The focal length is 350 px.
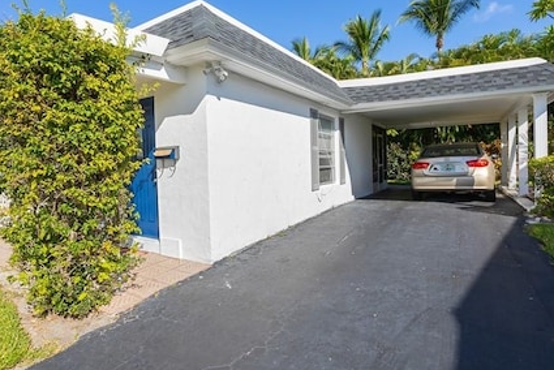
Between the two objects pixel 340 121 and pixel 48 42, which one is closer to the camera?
pixel 48 42

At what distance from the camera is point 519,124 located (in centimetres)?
1131

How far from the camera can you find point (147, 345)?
10.0 feet

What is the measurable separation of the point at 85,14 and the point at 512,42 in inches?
822

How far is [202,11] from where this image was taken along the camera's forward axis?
616cm

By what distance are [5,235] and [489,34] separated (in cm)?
2249

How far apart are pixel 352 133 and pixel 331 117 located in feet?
6.44

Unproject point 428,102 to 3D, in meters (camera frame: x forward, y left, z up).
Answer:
(9.70, -3.92, 2.22)

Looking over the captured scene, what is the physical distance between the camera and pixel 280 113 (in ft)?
23.8

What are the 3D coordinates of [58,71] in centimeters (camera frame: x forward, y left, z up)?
(316, 213, 111)

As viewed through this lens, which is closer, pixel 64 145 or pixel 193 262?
pixel 64 145

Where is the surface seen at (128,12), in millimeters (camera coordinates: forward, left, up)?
(3773, 1704, 1972)

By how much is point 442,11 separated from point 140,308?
970 inches

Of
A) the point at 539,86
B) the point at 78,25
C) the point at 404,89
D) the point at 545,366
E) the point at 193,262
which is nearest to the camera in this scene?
the point at 545,366

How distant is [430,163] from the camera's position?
10.0 metres

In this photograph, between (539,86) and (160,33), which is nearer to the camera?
(160,33)

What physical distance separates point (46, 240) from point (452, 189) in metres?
9.54

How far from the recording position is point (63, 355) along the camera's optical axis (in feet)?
9.49

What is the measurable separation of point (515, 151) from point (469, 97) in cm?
586

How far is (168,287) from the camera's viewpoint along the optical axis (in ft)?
14.4

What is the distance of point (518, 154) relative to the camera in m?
11.8

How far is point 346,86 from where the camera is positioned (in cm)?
1236

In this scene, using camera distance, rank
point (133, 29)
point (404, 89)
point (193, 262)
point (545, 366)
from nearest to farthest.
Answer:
1. point (545, 366)
2. point (193, 262)
3. point (133, 29)
4. point (404, 89)
